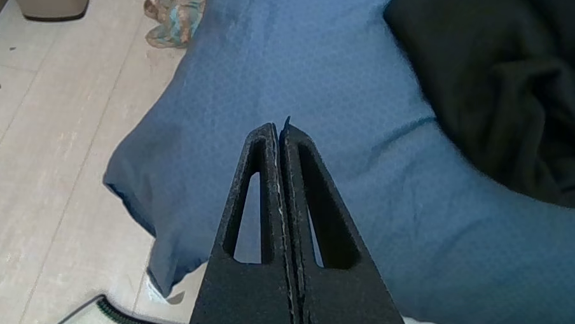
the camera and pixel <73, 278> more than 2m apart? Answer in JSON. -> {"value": false}
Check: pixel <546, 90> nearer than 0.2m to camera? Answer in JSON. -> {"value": false}
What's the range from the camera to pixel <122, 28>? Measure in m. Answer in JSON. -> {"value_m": 1.35}
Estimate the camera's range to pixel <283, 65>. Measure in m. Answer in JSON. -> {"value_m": 0.37}
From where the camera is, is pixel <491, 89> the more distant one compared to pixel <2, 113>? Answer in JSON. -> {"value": false}
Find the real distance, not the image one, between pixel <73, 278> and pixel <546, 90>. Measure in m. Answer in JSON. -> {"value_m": 1.06}
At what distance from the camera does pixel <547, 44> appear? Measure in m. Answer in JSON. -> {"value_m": 0.34}
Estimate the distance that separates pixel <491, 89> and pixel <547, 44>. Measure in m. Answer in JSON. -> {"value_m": 0.05}
